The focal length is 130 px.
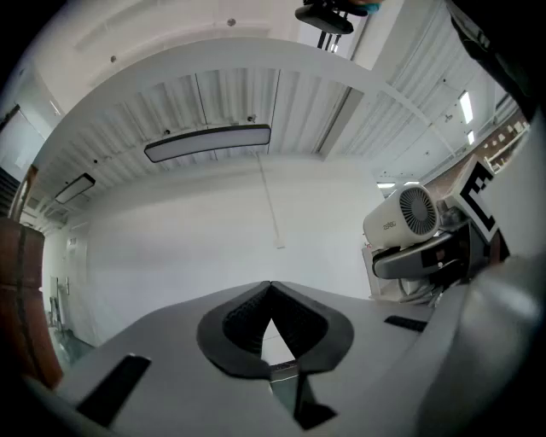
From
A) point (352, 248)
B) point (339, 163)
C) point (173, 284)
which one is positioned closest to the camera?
point (173, 284)

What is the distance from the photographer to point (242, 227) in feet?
3.759

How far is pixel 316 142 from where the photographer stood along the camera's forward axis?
1.529m

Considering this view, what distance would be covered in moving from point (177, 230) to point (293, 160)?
1.526 meters

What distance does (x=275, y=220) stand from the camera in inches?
47.78

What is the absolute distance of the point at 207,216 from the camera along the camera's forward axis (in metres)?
1.135

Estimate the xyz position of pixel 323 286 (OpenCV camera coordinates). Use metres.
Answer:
(0.477, 0.620, 1.042)

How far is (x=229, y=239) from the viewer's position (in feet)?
3.571

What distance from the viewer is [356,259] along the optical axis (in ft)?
3.852

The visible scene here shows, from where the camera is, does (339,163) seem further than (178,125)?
Yes

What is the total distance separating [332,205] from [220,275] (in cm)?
133.0

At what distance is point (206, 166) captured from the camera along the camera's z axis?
134.9 cm

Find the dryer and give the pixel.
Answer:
(403, 221)

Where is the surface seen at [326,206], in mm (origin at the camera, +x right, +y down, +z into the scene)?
(610, -133, 1358)

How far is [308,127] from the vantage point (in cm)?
129.3

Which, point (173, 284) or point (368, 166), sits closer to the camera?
point (173, 284)

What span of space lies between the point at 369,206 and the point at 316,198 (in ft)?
2.694

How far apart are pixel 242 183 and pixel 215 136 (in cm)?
54.4
